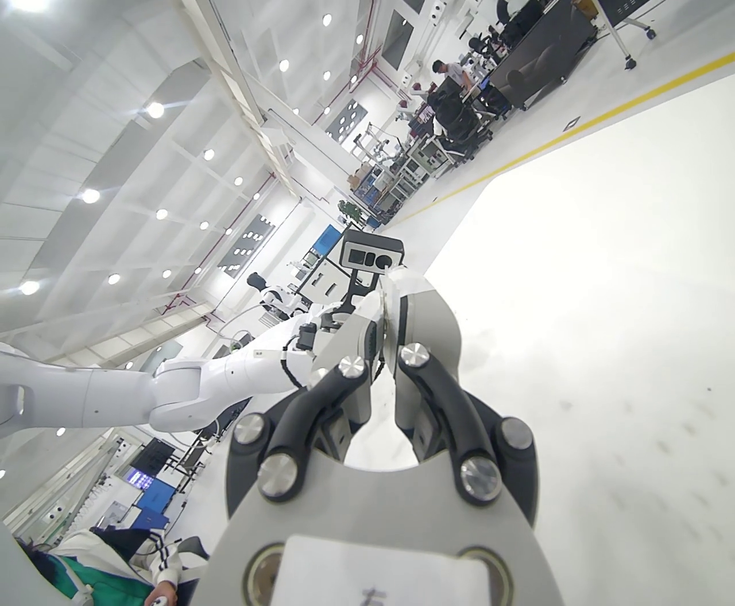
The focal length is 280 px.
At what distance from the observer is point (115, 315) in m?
4.84

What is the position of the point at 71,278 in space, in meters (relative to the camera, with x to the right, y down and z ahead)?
(-4.043, -0.123, 3.539)

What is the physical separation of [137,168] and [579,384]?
15.681 ft

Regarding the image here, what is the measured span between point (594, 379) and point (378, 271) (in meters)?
0.21

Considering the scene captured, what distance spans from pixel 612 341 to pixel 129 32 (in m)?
3.88

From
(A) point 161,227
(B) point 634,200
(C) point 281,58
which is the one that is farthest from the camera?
(A) point 161,227

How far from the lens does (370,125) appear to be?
6261mm

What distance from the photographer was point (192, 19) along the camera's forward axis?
102.24 inches

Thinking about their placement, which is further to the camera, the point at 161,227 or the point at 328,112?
the point at 328,112

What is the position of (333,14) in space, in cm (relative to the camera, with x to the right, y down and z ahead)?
(-49.7, -452.6, 430.6)

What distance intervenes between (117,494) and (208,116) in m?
5.94

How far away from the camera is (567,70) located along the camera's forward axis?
9.623 ft

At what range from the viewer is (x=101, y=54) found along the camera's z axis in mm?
2148

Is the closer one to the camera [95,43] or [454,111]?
[95,43]

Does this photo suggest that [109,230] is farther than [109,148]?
Yes

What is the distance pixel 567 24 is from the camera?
8.970ft

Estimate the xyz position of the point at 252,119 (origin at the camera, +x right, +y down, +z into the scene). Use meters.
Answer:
(-1.812, -2.761, 4.417)

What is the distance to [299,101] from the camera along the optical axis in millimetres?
5363

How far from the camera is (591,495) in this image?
15.5 centimetres

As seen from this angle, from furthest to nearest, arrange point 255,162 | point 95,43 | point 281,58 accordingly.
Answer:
point 255,162
point 281,58
point 95,43

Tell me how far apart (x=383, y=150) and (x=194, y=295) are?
17.625 feet

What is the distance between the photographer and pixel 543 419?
214 millimetres

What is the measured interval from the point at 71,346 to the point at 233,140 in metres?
4.47
